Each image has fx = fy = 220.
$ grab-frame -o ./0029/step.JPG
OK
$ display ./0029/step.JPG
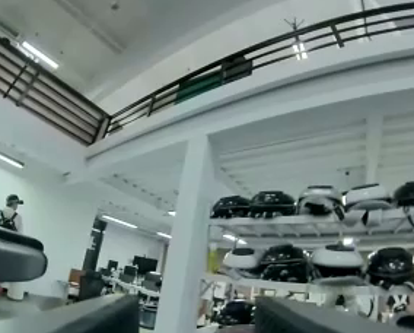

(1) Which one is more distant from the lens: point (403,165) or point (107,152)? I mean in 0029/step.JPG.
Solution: Point (107,152).
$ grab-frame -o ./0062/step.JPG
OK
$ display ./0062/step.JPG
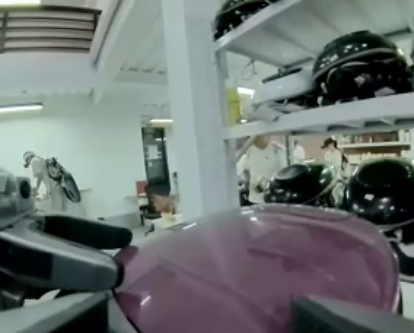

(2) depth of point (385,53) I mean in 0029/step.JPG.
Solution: 1.26 metres.
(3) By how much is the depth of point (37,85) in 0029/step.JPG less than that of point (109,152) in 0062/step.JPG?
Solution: 1.33 metres.
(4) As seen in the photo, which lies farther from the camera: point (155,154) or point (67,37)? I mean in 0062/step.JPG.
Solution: Point (155,154).
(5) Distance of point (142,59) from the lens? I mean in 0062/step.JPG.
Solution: 2.96 metres.
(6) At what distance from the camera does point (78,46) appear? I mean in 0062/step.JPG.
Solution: 2.86 metres.
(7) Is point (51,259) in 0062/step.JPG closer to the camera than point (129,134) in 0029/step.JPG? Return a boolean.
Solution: True
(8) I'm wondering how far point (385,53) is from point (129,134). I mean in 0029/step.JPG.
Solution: 2.76 metres.
